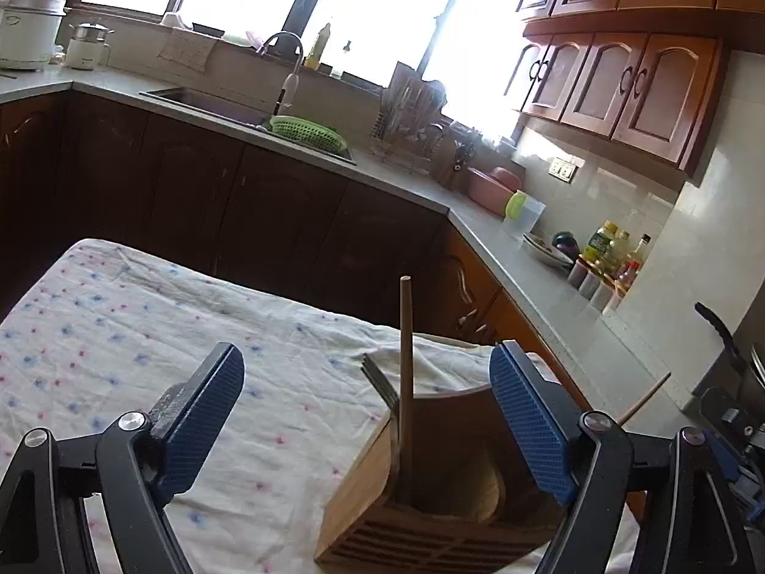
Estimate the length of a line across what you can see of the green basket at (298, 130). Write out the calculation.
Real span ≈ 28.9 cm
Opposite edges: (269, 120), (347, 145)
Span in the image = √((347 - 269)² + (145 - 120)²) = 82 px
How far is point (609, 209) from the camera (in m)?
1.18
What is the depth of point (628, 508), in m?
0.32
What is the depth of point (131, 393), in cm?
26.7
